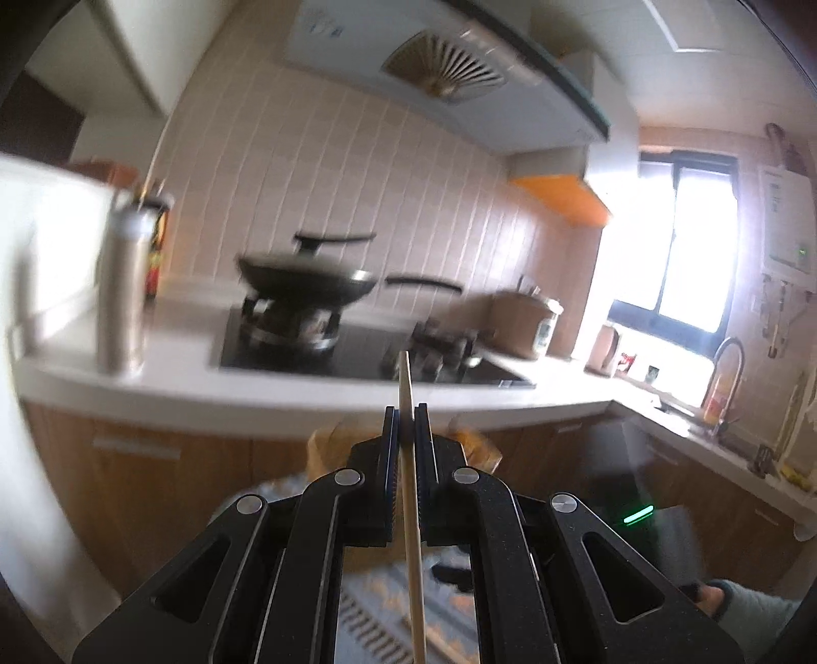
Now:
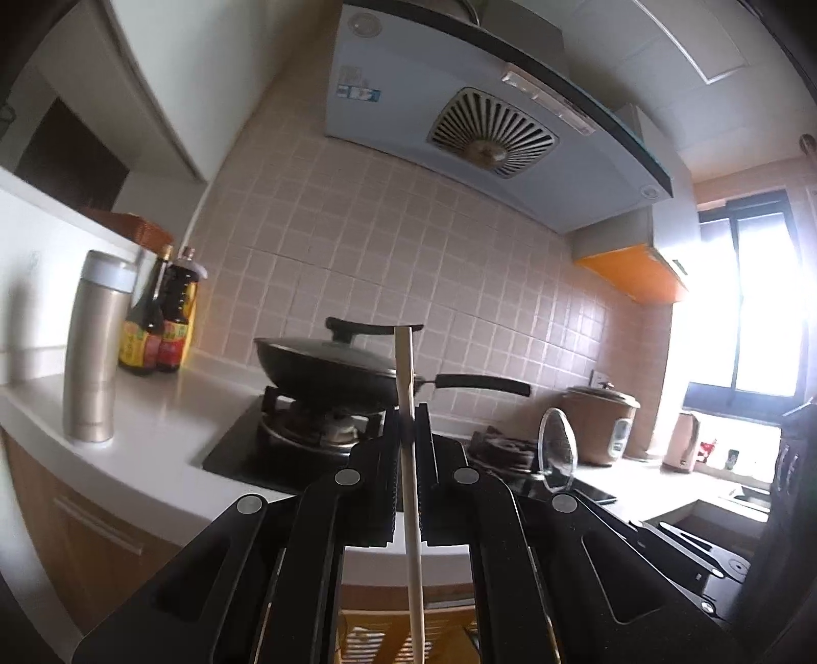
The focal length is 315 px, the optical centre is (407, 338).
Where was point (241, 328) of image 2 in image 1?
[208, 246]
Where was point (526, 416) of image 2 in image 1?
[459, 311]
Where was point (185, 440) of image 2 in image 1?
[196, 351]
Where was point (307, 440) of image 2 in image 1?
[283, 338]
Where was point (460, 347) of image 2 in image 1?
[402, 250]
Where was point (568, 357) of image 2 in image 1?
[498, 262]
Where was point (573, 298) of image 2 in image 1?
[507, 211]
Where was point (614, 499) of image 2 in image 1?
[534, 386]
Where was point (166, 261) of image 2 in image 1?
[142, 198]
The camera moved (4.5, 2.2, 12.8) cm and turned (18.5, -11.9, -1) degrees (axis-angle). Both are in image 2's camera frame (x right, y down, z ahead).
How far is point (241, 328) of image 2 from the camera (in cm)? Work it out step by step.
Same point in image 1: (208, 246)
Lens distortion: too large to triangulate
Estimated depth ≈ 74.6 cm
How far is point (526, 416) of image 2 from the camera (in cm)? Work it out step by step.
Same point in image 1: (459, 311)
Lens distortion: too large to triangulate
Estimated depth ≈ 99.6 cm
